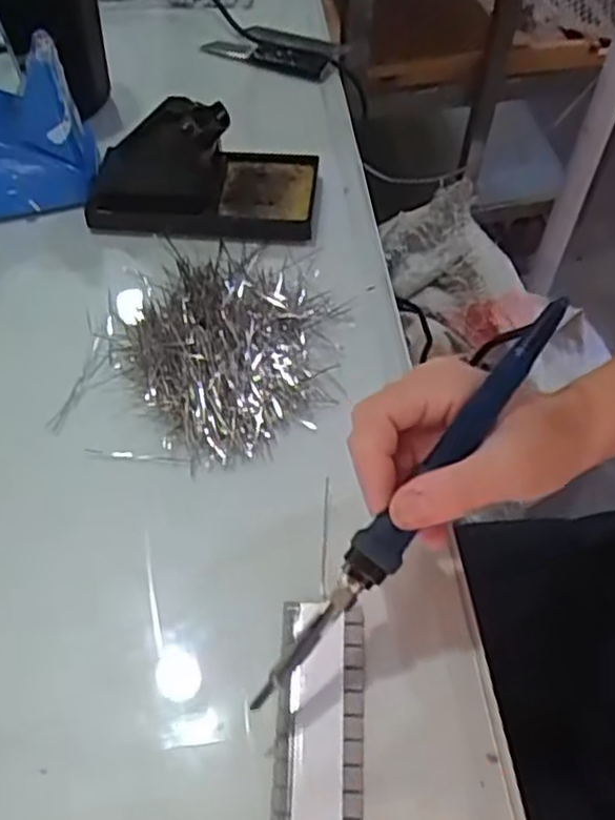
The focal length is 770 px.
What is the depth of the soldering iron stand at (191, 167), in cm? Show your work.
Endpoints: (100, 164), (317, 179)
True size ~ 15.2 cm
Size in the image = sqrt((317 - 100)**2 + (179 - 164)**2) = 218 px
Depth = focal length * true size / size in the image = 770 * 15.2 / 218 = 53.7 cm
